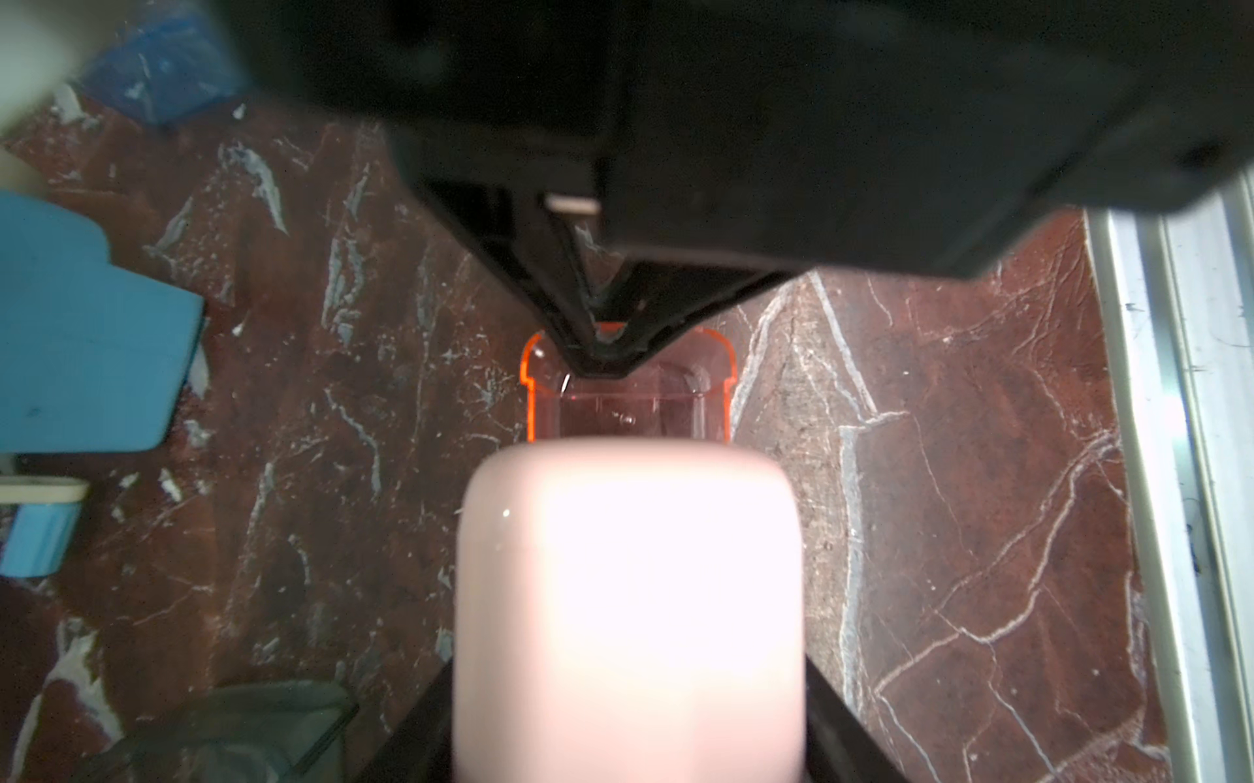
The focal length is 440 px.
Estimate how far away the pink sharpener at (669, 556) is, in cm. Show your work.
Real size: about 5.2 cm
Edges: (457, 556), (801, 556)
Size in pixels = 801 - 457 = 344 px
Depth = focal length * real size / size in pixels = 440 * 5.2 / 344 = 6.7 cm
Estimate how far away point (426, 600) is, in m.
0.14
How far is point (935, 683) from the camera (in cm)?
13.5
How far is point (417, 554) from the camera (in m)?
0.14
